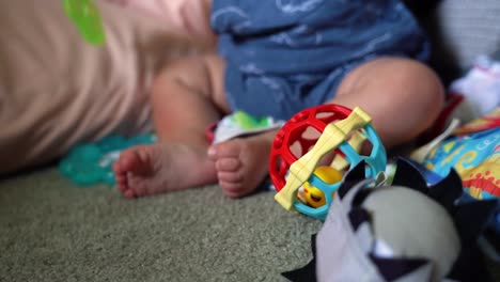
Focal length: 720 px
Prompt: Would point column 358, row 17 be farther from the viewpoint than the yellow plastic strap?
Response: yes

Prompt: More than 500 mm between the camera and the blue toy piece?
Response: yes

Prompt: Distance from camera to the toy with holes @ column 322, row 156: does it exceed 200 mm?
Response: yes

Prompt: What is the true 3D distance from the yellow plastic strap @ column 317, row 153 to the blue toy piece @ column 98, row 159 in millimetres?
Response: 337 mm

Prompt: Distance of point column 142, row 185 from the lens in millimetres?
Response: 698 mm

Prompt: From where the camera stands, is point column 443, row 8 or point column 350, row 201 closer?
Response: point column 350, row 201

